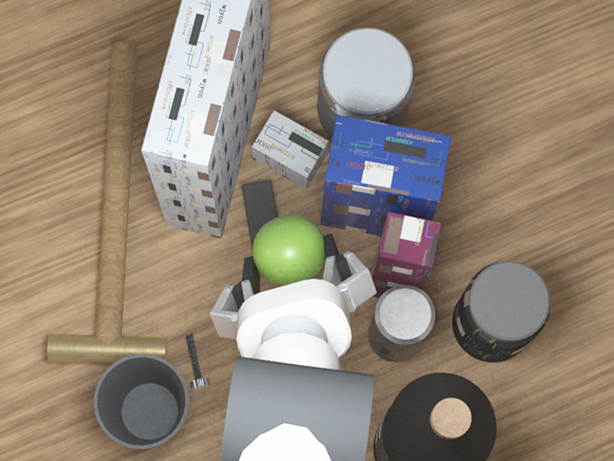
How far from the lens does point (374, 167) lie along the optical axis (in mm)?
1443

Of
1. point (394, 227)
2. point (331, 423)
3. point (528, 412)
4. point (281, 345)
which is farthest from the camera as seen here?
point (528, 412)

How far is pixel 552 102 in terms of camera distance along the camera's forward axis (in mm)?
1651

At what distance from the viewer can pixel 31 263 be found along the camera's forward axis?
5.289 ft

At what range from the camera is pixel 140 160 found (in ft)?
5.360

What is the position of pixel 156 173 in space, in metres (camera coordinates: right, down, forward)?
(-0.125, -0.048, 1.402)

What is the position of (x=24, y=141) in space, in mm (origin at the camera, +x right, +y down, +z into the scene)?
(-275, -86, 1636)

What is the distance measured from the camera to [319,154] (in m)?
1.585

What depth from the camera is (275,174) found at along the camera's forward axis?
1633 mm

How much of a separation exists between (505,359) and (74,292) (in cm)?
41.4

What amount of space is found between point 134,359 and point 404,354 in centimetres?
24.5

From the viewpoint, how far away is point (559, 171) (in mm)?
1637

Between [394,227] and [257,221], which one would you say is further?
[257,221]

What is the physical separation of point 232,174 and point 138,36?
0.188 metres

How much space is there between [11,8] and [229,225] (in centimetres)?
30.8

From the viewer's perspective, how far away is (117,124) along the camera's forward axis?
5.297 ft
